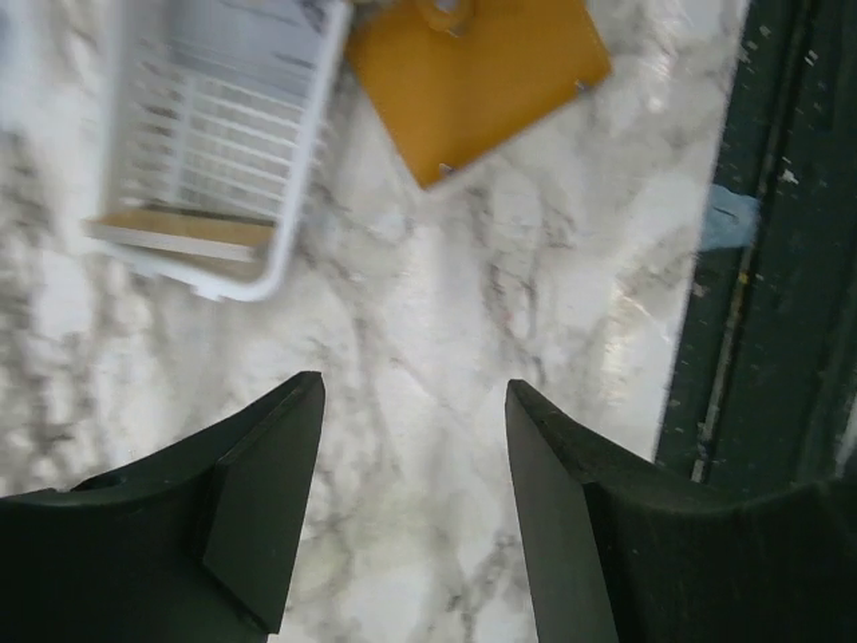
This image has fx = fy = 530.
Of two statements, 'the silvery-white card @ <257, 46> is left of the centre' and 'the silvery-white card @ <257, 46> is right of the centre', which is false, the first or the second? The second.
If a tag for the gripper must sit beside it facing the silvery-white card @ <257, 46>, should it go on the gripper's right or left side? Left.
